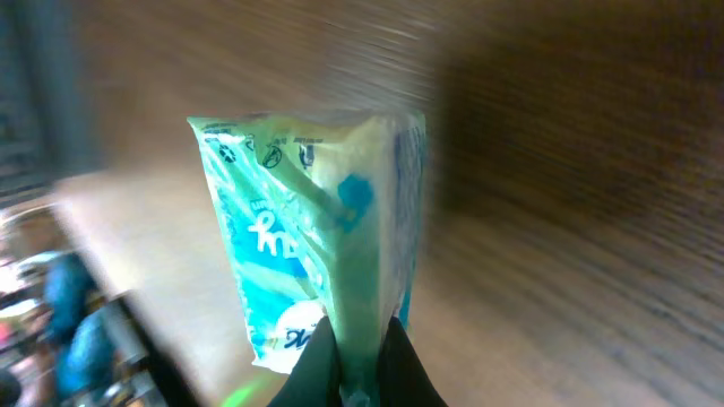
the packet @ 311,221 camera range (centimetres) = 7.3
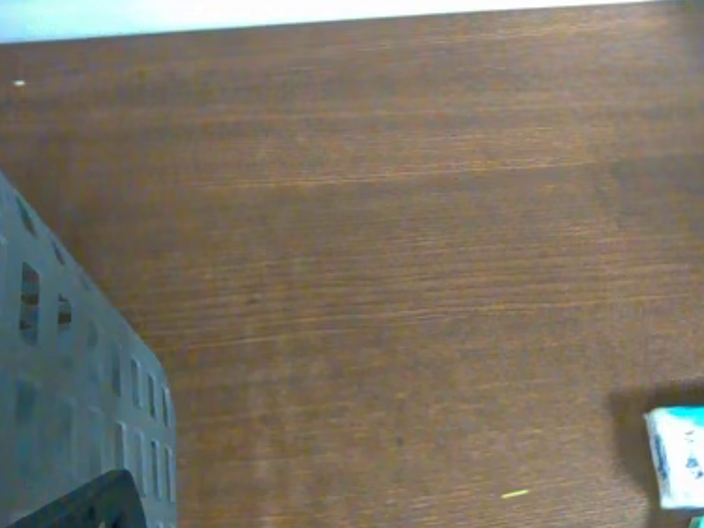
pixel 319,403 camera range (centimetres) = 37.1
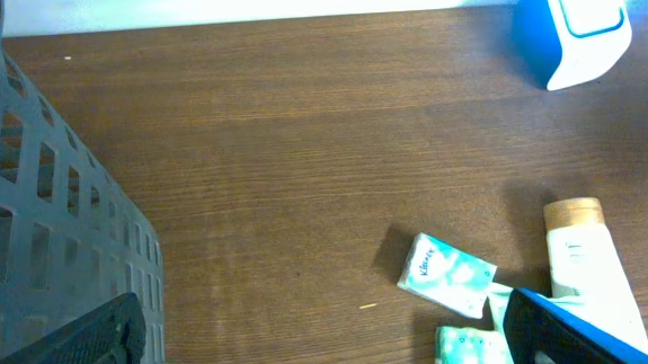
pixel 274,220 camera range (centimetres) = 37.4
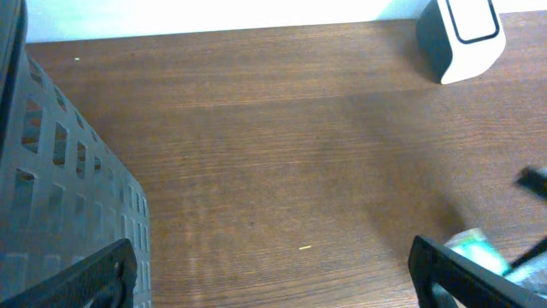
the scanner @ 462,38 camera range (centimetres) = 39.6
